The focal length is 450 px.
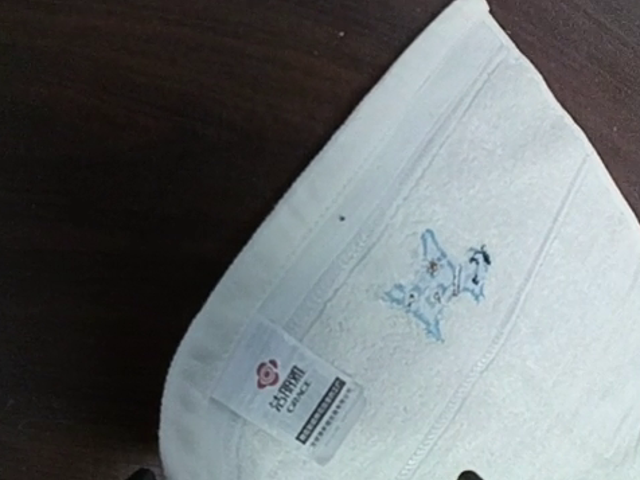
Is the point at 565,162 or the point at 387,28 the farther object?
the point at 565,162

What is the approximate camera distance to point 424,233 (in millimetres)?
165

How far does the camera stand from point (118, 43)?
13.0cm

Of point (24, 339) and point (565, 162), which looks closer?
point (24, 339)

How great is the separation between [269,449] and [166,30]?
14.4cm

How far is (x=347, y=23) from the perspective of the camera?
15.9 centimetres

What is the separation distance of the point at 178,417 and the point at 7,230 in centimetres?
7.8

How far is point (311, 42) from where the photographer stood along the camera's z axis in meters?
0.153

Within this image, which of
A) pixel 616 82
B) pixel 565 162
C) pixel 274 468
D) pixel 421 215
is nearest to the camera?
pixel 274 468

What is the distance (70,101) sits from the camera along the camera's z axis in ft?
0.406

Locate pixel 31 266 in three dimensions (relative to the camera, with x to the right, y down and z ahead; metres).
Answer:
(-0.087, 0.007, 0.117)

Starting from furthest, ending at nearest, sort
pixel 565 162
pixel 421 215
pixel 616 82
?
pixel 616 82 → pixel 565 162 → pixel 421 215

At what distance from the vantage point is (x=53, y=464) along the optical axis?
4.51 inches

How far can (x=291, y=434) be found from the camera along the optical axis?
0.140m

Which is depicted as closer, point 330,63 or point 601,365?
point 330,63

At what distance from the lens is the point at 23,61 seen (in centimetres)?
11.8

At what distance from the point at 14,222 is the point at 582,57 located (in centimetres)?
27.5

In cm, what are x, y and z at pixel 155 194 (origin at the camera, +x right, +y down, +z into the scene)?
(-5.0, -1.4, 13.2)

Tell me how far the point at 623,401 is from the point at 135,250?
0.258 m

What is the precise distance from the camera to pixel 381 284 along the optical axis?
6.19 inches

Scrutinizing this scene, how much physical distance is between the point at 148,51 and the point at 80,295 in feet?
0.265

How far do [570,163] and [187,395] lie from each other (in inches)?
7.71

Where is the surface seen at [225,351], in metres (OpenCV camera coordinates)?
(-0.029, 0.035, 0.135)
